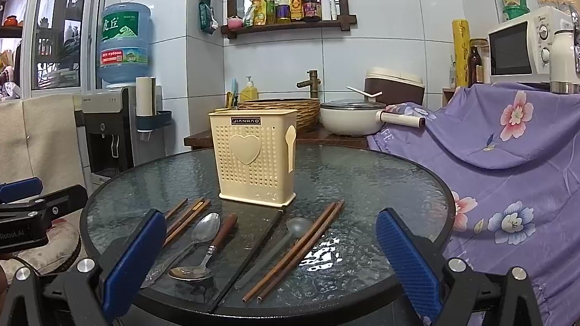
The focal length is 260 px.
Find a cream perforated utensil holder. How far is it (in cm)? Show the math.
Position in the image: (254, 158)
Endpoints: (253, 109), (253, 203)
Span in pixels = 203 - 109 = 94 px
Actual span ≈ 16.1 cm
Distance = focal length · actual span / span in pixels = 260 · 16.1 / 94 = 44.5 cm
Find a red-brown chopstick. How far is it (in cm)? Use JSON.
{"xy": [310, 244], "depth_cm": 30.1}
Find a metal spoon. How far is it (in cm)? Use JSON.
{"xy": [296, 224], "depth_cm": 35.2}
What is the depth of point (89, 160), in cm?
108.3
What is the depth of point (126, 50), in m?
1.009
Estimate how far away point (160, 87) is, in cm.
122.0
